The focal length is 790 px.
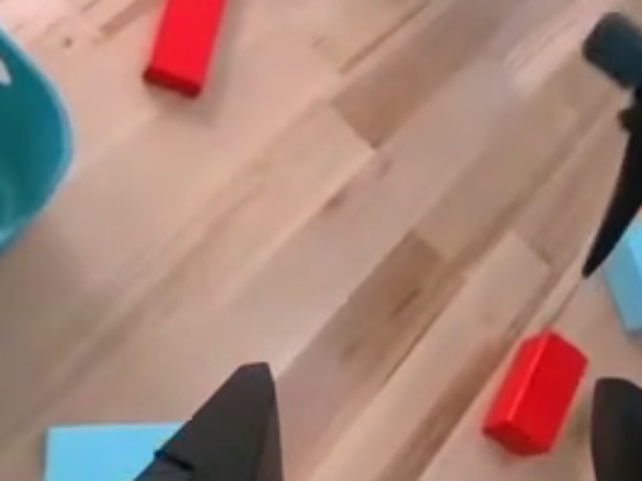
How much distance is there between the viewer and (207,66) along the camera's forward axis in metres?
0.437

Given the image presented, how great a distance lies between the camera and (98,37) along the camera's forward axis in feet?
1.382

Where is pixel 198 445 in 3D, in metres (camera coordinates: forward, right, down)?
(0.084, -0.013, 0.021)

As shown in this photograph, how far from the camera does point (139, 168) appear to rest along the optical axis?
0.405m

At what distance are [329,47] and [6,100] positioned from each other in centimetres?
19.1

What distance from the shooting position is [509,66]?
0.512 metres

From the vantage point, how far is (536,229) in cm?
47.5

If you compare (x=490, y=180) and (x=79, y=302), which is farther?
(x=490, y=180)

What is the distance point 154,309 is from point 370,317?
11.0 centimetres

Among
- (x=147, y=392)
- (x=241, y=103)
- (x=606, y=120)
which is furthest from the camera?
(x=606, y=120)

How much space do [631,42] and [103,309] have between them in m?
0.260

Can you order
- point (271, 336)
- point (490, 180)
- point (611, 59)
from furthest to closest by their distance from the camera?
point (490, 180) → point (271, 336) → point (611, 59)

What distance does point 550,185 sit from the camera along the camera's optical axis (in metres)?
0.490

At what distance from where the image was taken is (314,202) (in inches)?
16.96

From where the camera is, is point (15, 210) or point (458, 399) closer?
point (15, 210)

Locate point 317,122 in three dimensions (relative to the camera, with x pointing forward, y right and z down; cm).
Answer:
(44.8, 0.0, -6.5)

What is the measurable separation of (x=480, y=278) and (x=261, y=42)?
0.594 ft

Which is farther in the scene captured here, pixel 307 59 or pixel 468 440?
pixel 307 59

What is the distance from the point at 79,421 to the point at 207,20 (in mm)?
212

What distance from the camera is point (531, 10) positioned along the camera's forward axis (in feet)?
1.756

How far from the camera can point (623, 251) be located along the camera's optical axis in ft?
1.515

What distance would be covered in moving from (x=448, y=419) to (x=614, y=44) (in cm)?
20.9

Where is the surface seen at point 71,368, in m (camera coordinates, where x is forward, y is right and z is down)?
(0.363, -0.108, 0.057)
